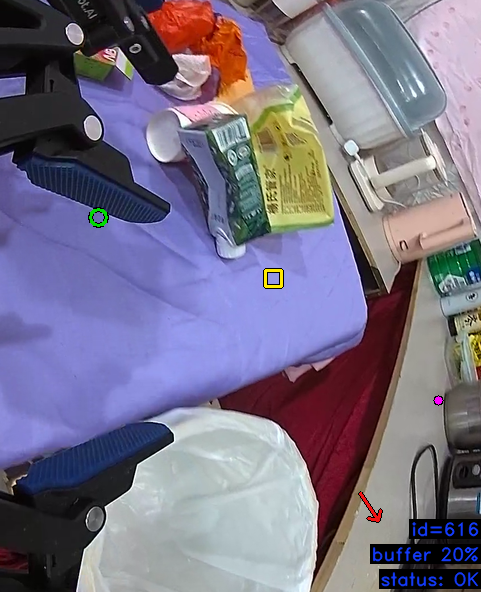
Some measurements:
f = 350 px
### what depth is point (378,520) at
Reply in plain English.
The depth is 374 mm.

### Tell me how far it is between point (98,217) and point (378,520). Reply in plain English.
They're about 477 mm apart.

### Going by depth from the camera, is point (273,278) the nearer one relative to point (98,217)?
No

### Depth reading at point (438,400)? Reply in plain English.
703 mm or so.

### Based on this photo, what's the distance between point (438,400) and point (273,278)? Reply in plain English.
Close to 579 mm.

